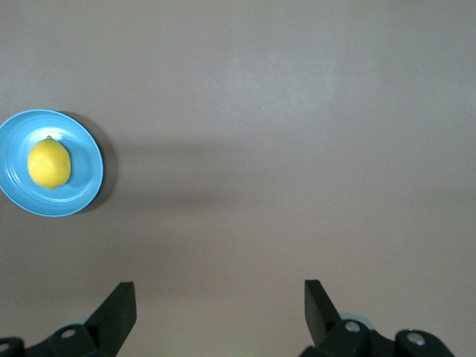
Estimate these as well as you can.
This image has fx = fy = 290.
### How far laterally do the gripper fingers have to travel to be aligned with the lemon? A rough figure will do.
Left by 30 centimetres.

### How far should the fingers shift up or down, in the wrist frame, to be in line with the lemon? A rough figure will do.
Up by 6 centimetres.

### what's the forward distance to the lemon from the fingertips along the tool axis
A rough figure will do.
About 32 centimetres.

